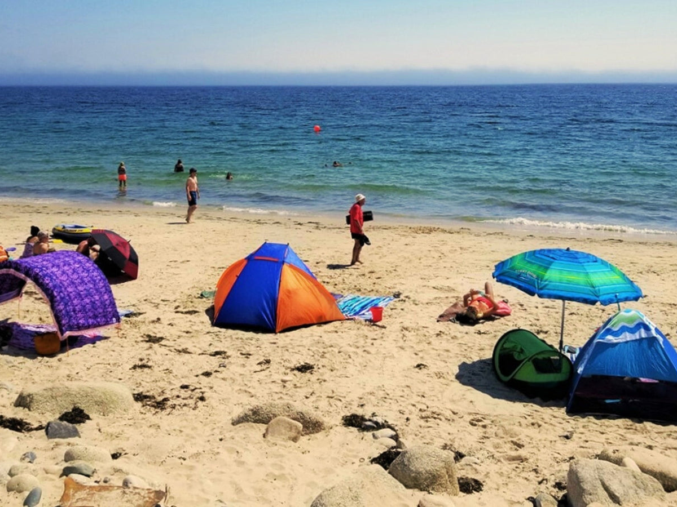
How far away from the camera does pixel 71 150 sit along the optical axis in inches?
1560

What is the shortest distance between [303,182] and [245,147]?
14.0 meters

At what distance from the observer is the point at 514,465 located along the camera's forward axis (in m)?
7.28

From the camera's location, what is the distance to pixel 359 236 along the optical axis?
14901 millimetres

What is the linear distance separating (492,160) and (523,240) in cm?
1759

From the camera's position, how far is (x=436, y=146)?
41.6 metres

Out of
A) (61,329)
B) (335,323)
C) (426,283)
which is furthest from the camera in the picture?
(426,283)

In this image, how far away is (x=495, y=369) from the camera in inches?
375

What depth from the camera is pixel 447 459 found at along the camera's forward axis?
662 cm

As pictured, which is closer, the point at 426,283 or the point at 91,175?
the point at 426,283

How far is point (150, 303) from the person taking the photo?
12.4 metres

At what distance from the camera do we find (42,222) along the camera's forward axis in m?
20.1

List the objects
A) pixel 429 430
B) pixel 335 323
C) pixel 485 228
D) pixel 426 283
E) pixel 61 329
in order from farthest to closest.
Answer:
pixel 485 228, pixel 426 283, pixel 335 323, pixel 61 329, pixel 429 430

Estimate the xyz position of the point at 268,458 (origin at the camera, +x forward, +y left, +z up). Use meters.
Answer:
(7.13, 0.74, -2.18)

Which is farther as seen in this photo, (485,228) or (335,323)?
(485,228)

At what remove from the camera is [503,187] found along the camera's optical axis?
2760 cm

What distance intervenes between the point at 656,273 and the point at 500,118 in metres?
55.6

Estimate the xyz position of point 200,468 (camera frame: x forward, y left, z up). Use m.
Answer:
(6.92, 1.41, -2.21)

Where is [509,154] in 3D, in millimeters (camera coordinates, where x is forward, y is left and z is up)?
(37546, -9564, 5579)

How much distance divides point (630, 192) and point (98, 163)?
25139 millimetres

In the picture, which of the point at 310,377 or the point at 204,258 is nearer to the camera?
the point at 310,377

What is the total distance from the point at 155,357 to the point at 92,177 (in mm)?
23090

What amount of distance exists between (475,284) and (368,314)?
10.0 ft
